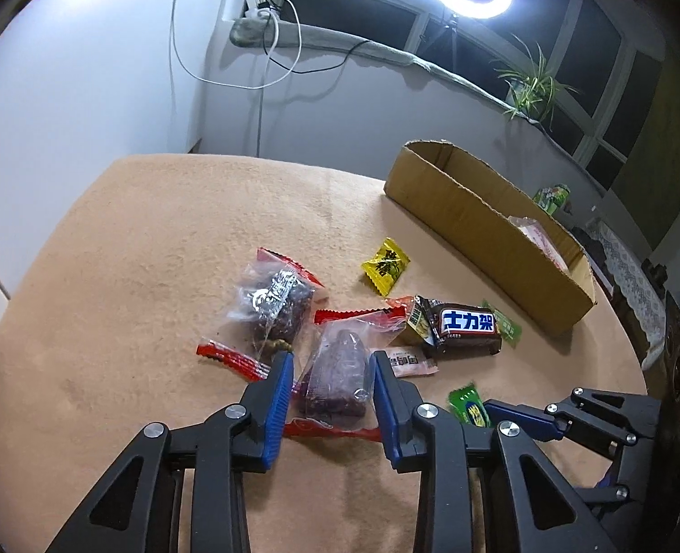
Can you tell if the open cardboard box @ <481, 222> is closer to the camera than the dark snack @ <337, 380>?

No.

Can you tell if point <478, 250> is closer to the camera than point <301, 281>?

No.

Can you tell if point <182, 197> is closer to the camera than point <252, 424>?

No.

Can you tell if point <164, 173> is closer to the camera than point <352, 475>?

No.

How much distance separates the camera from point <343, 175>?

Approx. 30.4 cm.

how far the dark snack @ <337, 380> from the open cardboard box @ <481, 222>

Approx. 20.2 cm.

